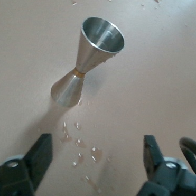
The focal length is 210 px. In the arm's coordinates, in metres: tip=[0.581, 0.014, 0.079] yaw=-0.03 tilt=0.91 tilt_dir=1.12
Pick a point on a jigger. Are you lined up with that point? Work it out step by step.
Jigger: at (88, 59)
Going straight down, the gripper lands at: (66, 174)
Error right in the image ≈ -0.017 m, after correcting for the viewing angle (in raw pixels, the point is right of the landing spot)
Error up in the image ≈ 0.083 m
Image right, in the arm's axes = (cos(yaw), sin(yaw)) = (cos(-0.03), sin(-0.03)) = (1.000, -0.030)
Image up, in the arm's axes = (-sin(yaw), cos(yaw)) = (0.030, 1.000)
Move = error right · image right + error up · image up = -0.017 · (1.000, -0.030) + 0.083 · (0.030, 1.000) = (-0.015, 0.084) m
Goal = tip + move = (0.581, 0.014) + (-0.015, 0.084) = (0.566, 0.098) m
Distance to move = √((-0.015)² + 0.084²) = 0.085 m
Lined up (within 0.02 m)? 0.085 ≥ 0.02, so no
